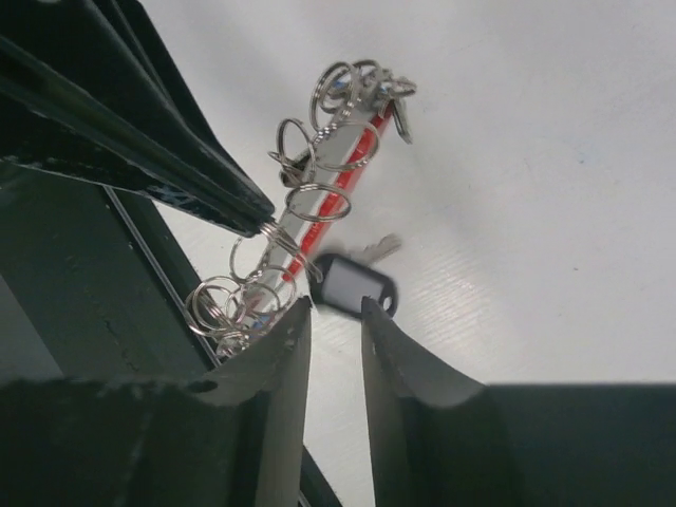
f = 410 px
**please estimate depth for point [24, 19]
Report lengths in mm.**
Close to 72 millimetres.

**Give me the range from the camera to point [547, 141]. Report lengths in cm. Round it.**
29 centimetres, roughly.

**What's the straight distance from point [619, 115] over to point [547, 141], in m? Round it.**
roughly 0.05 metres

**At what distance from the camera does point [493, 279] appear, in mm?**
The camera is 310 millimetres from point [493, 279].

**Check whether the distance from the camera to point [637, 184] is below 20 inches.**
Yes

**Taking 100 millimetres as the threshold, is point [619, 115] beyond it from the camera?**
Yes

